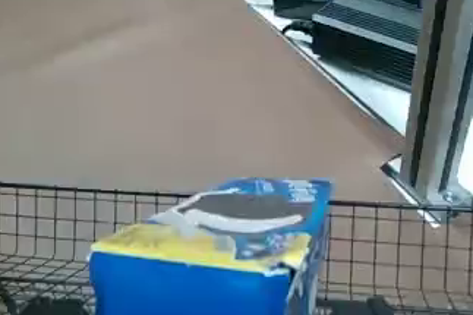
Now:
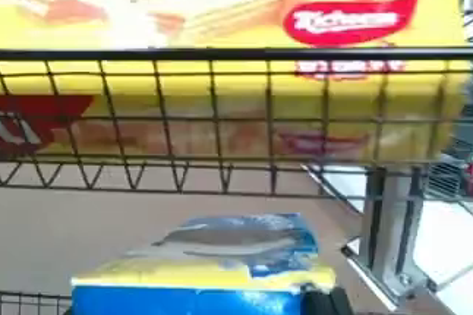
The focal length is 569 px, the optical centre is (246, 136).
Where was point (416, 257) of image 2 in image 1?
[460, 175]
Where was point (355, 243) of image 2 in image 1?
[396, 162]
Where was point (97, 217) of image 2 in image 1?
[129, 138]
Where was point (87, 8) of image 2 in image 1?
out of view
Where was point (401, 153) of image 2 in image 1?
out of view
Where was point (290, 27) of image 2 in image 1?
out of view
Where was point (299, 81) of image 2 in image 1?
out of view
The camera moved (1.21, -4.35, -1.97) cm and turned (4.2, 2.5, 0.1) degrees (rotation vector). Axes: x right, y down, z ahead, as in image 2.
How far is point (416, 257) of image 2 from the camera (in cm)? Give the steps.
In image 1: (460, 175)
Lens distortion: small
Without the rotation = (460, 175) rotated by (-4.2, -2.5, -0.1) degrees = (434, 216)
Shift in y = 216 - 257 = -41 px
Pixels from centre = 216 - 136 = 80 px
Depth = (focal length * move down - pixels from centre * move ahead) / shift = (569 * (-4.35) - 80 * (-1.97)) / (-41) = (-2475.15 - (-157.6)) / (-41) = -2317.55 / (-41) = 56.5 cm
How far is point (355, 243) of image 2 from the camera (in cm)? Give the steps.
In image 1: (396, 162)
Lens distortion: small
Without the rotation = (396, 162) rotated by (-4.2, -2.5, -0.1) degrees = (371, 203)
Shift in y = 203 - 243 = -40 px
Pixels from centre = 203 - 136 = 67 px
Depth = (focal length * move down - pixels from centre * move ahead) / shift = (569 * (-4.35) - 67 * (-1.97)) / (-40) = (-2475.15 - (-131.99)) / (-40) = -2343.16 / (-40) = 58.6 cm
